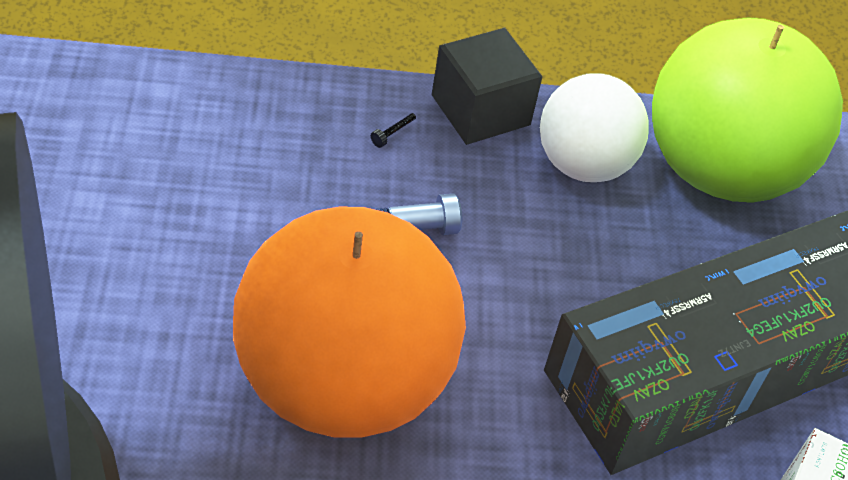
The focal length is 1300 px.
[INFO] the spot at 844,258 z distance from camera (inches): 18.2
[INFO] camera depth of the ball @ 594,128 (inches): 19.3
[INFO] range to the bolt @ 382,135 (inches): 20.4
